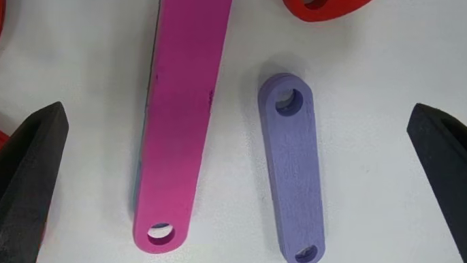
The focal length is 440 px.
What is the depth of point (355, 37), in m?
0.153
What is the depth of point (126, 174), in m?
0.155
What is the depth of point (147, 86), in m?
0.143
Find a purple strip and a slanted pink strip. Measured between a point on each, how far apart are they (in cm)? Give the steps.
Purple strip: at (295, 167), depth ~ 16.4 cm
Slanted pink strip: at (186, 66), depth ~ 13.5 cm
Gap in the image plane ~ 5.1 cm
Depth gap = 16.4 - 13.5 = 2.9 cm
Distance = sqrt(gap in the image plane**2 + depth gap**2) = sqrt(5.1**2 + 2.9**2) = 5.9 cm
